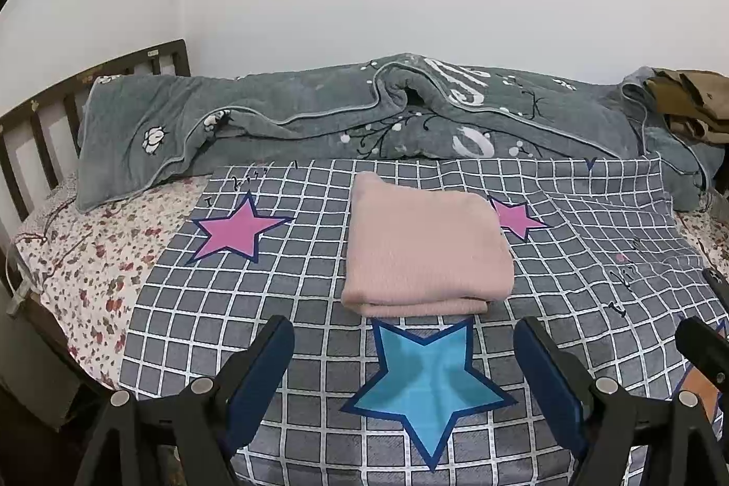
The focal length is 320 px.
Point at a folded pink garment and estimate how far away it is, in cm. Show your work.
Location: (427, 250)
Endpoints: (347, 242), (512, 256)
Size in pixels = sqrt((512 - 347)**2 + (256 - 242)**2) = 166 px
Actual size ~ 19.5 cm
Distance = focal length * actual size / size in pixels = 320 * 19.5 / 166 = 37.6 cm
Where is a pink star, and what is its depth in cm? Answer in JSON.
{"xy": [516, 216], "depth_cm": 53.8}
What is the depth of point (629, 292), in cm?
37.0
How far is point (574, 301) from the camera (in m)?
0.363
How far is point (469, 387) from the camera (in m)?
0.291
